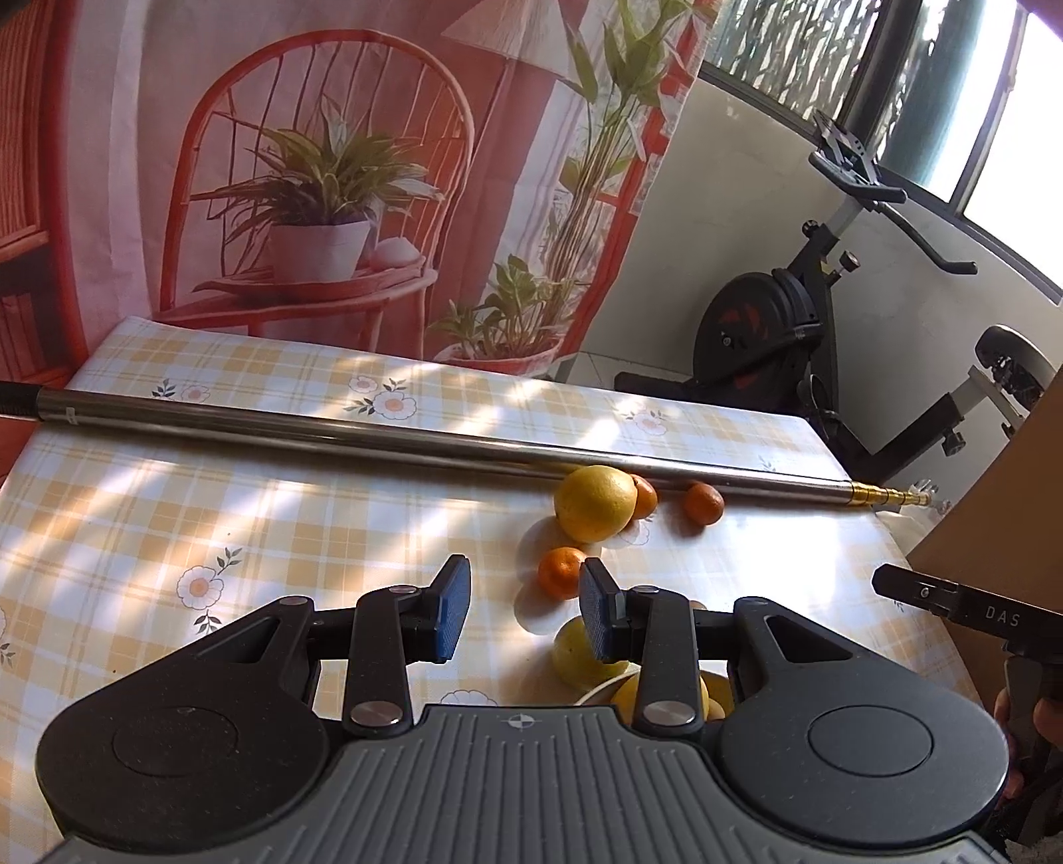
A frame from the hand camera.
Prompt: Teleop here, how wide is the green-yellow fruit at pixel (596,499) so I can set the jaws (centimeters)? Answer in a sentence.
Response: Side to side, the width of the green-yellow fruit at pixel (596,499) is about 5.9 cm.

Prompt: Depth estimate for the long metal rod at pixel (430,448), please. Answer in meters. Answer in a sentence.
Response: The z-distance from the camera to the long metal rod at pixel (430,448) is 0.364 m.

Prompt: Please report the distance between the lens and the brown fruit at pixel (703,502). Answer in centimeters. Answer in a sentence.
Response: The depth of the brown fruit at pixel (703,502) is 40.9 cm.

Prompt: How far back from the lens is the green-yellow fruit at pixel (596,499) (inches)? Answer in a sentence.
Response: From where the picture was taken, the green-yellow fruit at pixel (596,499) is about 13.4 in away.

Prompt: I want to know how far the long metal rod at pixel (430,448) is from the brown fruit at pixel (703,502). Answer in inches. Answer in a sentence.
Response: The distance of the long metal rod at pixel (430,448) from the brown fruit at pixel (703,502) is about 9.2 in.

